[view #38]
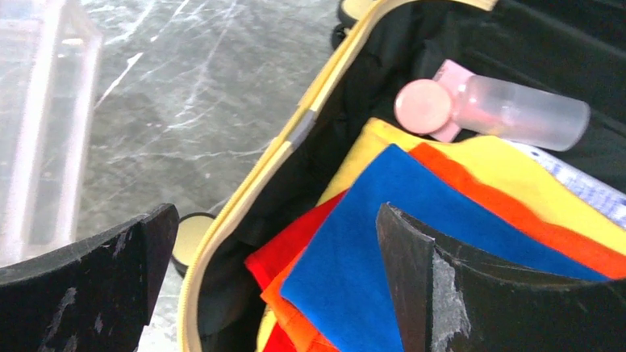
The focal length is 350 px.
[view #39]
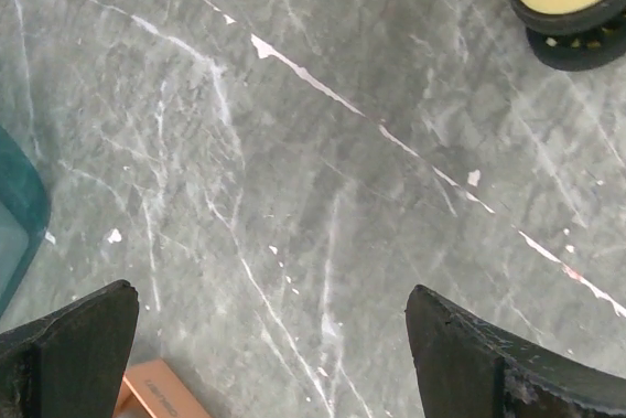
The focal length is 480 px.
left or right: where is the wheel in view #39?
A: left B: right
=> B
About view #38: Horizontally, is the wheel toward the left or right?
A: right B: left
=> B
